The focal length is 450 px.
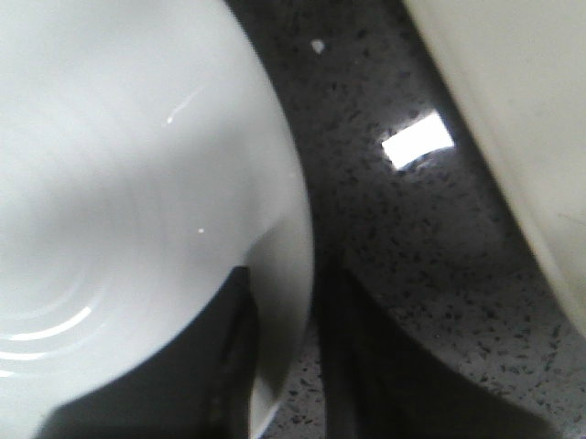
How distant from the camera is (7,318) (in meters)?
0.14

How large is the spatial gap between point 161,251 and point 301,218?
4.2cm

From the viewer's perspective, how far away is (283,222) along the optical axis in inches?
4.53

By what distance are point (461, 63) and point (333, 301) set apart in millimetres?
63

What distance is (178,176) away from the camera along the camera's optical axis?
119 mm

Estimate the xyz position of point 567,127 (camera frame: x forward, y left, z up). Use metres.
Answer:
(0.105, -0.063, 0.017)

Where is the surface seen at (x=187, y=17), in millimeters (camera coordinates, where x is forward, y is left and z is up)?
(107, 25, 43)

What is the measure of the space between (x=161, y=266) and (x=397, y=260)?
65mm

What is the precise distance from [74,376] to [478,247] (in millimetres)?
123

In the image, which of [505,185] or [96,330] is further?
[96,330]

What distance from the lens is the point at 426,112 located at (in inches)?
4.27

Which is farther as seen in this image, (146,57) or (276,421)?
(276,421)

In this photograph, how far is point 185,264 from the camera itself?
125 mm

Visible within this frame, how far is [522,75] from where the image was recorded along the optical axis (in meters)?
0.10

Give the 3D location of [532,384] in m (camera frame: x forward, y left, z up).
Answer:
(0.124, -0.065, -0.051)

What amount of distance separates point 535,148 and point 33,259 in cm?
13.6

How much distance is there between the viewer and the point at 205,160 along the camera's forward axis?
0.12m

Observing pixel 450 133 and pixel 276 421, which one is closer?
pixel 450 133

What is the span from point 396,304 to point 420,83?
0.06 m

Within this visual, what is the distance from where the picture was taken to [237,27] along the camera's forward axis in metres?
0.11

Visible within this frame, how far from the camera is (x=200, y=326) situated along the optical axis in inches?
3.42
